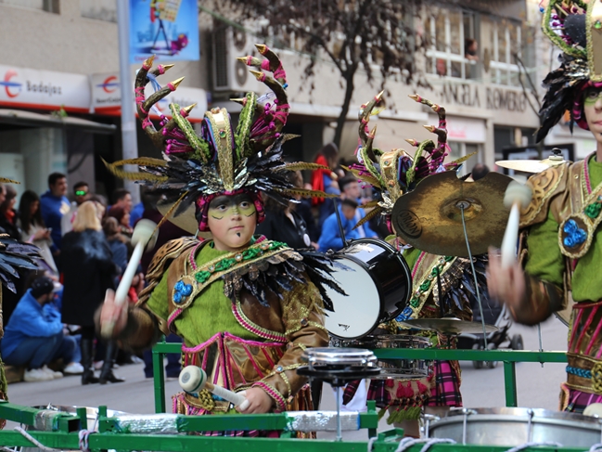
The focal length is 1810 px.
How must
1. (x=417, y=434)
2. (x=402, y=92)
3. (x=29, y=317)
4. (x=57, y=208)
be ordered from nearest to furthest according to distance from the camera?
(x=417, y=434)
(x=29, y=317)
(x=57, y=208)
(x=402, y=92)

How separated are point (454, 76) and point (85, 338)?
29.7m

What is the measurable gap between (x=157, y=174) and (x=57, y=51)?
19.4m

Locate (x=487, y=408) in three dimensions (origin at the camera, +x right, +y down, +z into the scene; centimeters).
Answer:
(52, 51, 508)

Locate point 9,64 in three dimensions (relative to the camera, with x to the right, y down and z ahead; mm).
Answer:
(-4041, -2239, 25140)

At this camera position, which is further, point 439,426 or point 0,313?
point 0,313

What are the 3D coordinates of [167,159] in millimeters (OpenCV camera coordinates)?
(-560, -280, 7595)

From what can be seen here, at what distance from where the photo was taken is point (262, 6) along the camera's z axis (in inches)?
1211

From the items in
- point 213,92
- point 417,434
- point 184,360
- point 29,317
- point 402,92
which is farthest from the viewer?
point 402,92

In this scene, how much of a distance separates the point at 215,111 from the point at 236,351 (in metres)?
1.06

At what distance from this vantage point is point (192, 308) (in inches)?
283

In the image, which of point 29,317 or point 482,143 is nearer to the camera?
point 29,317

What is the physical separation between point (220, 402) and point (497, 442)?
228 cm

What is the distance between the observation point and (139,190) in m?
24.7

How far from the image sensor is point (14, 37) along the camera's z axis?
25.5 metres

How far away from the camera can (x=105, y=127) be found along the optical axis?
79.7 feet

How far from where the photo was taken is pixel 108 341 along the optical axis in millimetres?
7126

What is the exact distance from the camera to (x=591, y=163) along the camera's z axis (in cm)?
615

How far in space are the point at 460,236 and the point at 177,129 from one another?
131 centimetres

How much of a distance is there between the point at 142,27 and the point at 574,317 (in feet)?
62.2

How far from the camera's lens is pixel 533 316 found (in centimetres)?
593

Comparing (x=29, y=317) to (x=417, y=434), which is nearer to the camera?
(x=417, y=434)

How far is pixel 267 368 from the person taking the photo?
6996mm
